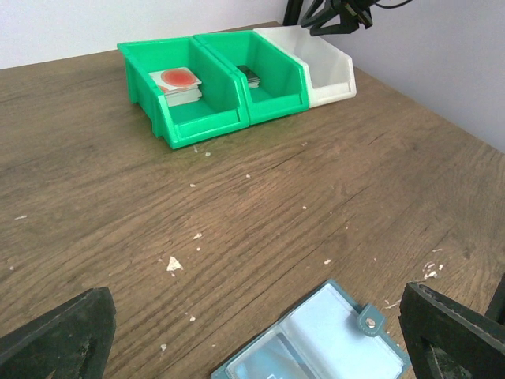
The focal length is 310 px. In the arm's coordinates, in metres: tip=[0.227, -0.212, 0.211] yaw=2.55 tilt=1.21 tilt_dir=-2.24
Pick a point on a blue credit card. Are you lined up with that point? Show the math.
Blue credit card: pixel (274, 361)
Spot straight below the gripper: below the picture
Gap right in the picture ≈ 0.049 m
Gap up in the picture ≈ 0.037 m
Picture right, in the arm's axes = (cos(yaw), sin(yaw)) = (cos(2.55), sin(2.55)) = (-0.830, 0.558)
Picture up, in the arm's axes = (-sin(yaw), cos(yaw)) = (-0.558, -0.830)
Move = gap right × picture right + gap up × picture up = 0.049 × (-0.830, 0.558) + 0.037 × (-0.558, -0.830) = (-0.061, -0.003) m
Goal = tip + move = (0.227, -0.212) + (-0.061, -0.003) = (0.166, -0.215) m
Distance to move = √((-0.061)² + (-0.003)²) = 0.061 m
Lined up (within 0.02 m)? 0.061 ≥ 0.02, so no
